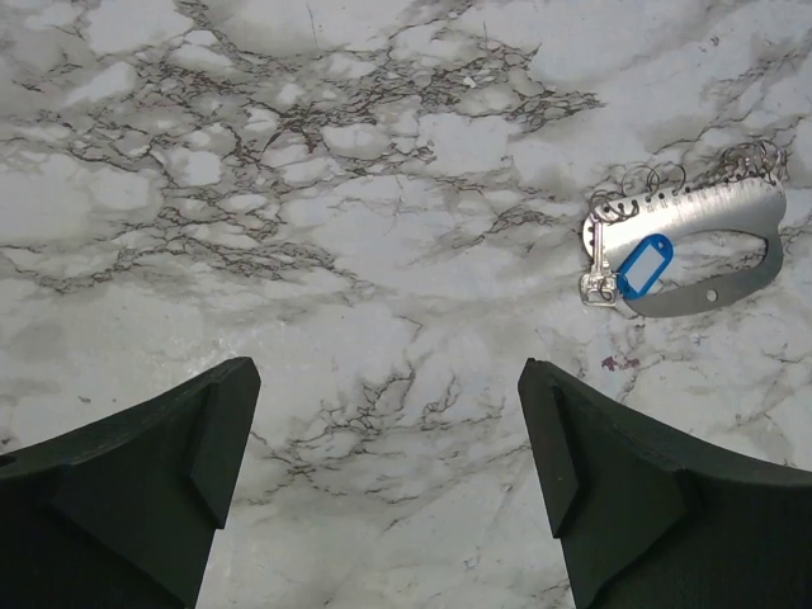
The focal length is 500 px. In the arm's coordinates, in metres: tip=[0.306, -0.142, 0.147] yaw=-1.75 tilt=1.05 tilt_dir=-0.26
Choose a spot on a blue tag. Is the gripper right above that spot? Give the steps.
Blue tag: at (646, 268)
Going straight down, the gripper lands at: (364, 385)
Offset right in the image ~ 0.176 m
Offset up in the image ~ 0.073 m
Image right, in the arm's axes = (cos(yaw), sin(yaw)) = (cos(-1.75), sin(-1.75)) = (-0.178, -0.984)
Image up, in the arm's axes = (-sin(yaw), cos(yaw)) = (0.984, -0.178)
Move = offset right * image right + offset up * image up = 0.176 * (-0.178, -0.984) + 0.073 * (0.984, -0.178) = (0.041, -0.186) m
Goal = tip + move = (0.306, -0.142) + (0.041, -0.186) = (0.347, -0.328) m
Distance to move = sqrt(0.041**2 + (-0.186)**2) = 0.190 m
Lined up (within 0.02 m)? 0.190 >= 0.02, so no
